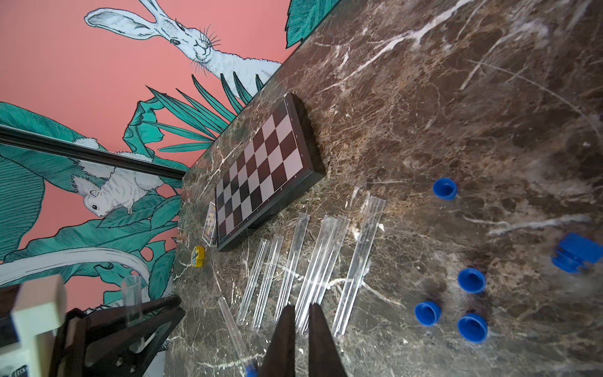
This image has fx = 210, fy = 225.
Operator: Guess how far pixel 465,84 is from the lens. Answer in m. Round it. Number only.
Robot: 0.19
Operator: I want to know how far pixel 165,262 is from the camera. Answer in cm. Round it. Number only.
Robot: 75
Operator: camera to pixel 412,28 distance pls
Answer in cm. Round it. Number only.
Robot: 23
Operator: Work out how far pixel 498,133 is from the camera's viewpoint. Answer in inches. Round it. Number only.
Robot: 7
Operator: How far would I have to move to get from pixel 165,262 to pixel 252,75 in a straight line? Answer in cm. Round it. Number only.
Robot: 66
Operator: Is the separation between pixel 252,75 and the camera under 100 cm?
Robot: yes
